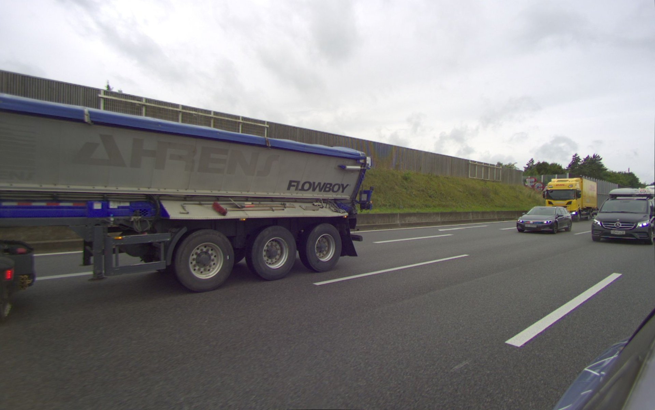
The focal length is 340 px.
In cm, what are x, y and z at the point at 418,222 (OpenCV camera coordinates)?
(652, 144, 2310)

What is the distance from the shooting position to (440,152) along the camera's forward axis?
41.0 m

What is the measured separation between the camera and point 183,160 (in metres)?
5.76

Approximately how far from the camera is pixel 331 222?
7632 mm

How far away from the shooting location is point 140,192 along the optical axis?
557cm

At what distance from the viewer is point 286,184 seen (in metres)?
7.30

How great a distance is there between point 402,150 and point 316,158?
99.2 ft

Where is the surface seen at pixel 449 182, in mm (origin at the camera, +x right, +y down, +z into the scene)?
(14178, -2041, 37925)

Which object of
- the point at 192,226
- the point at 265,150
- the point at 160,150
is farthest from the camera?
the point at 265,150

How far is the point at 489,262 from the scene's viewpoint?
342 inches

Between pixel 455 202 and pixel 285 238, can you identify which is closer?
pixel 285 238

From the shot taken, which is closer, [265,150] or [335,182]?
[265,150]

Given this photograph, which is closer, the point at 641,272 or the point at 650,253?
the point at 641,272

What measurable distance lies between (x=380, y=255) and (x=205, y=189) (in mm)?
5362

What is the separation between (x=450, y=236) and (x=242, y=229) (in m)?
11.3

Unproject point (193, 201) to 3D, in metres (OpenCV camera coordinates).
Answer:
(-2.33, 0.01, 6.10)

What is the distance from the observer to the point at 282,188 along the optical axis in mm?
7314

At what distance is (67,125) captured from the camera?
182 inches

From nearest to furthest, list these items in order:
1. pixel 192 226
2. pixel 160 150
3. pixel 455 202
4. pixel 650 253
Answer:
1. pixel 160 150
2. pixel 192 226
3. pixel 650 253
4. pixel 455 202

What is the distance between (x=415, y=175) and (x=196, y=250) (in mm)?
31072

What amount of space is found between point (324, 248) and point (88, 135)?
4713 mm

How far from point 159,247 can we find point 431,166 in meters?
38.2

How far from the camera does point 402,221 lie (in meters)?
22.0
